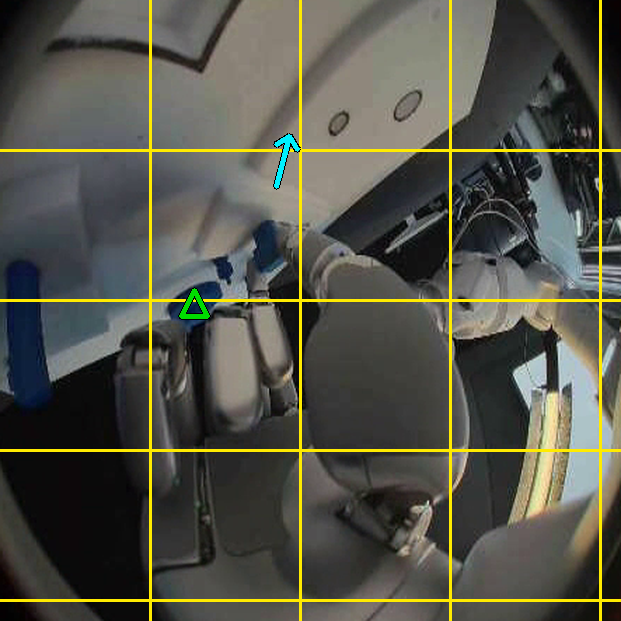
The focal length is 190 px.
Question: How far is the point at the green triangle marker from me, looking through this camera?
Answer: 17.0 centimeters.

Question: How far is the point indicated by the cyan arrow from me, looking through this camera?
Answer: 7.1 centimeters.

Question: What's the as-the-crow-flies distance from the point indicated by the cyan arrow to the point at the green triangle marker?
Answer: 15.8 centimeters.

